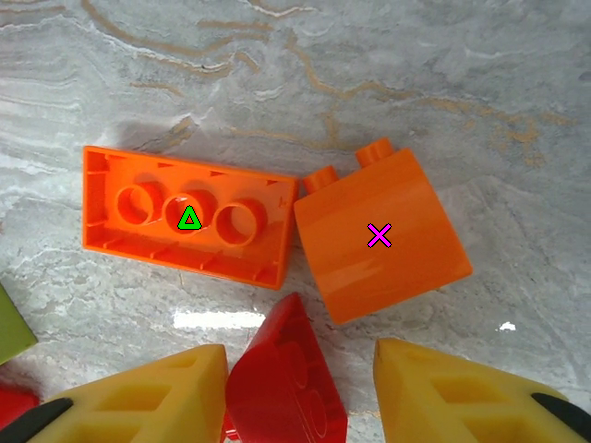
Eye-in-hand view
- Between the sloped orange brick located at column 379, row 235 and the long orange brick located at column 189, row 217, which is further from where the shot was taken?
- The long orange brick.
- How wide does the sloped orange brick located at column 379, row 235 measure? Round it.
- Approx. 3cm.
